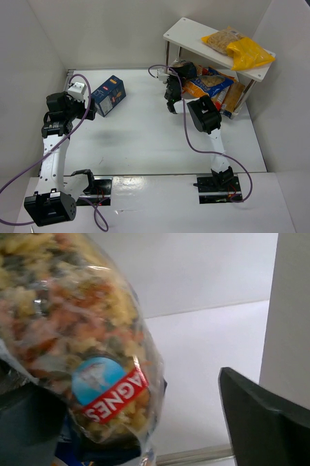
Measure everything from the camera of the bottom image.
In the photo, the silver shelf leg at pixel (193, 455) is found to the right of the gripper.
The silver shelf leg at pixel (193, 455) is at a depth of 49 centimeters.
